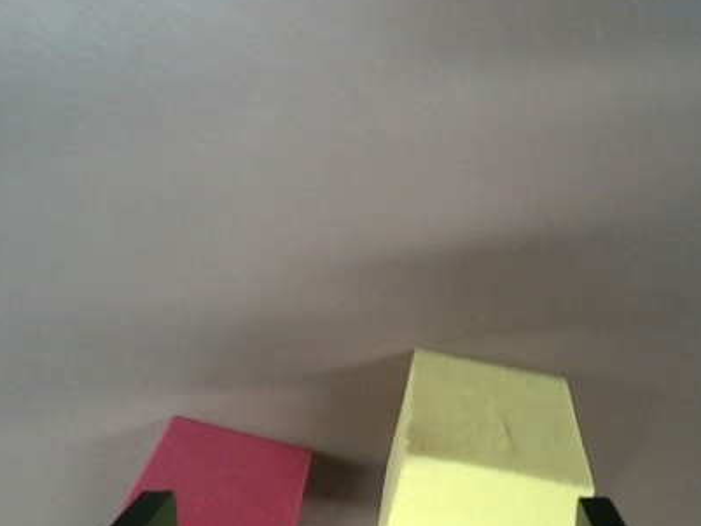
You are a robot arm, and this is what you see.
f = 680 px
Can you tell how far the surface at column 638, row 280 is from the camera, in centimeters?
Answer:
24.0
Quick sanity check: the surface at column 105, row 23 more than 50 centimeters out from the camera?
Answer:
no
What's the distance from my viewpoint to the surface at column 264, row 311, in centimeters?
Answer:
26.2
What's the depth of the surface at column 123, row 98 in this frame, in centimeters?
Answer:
23.6
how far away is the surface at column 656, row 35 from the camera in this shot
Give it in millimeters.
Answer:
208
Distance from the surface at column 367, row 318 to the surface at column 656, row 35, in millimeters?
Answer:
140
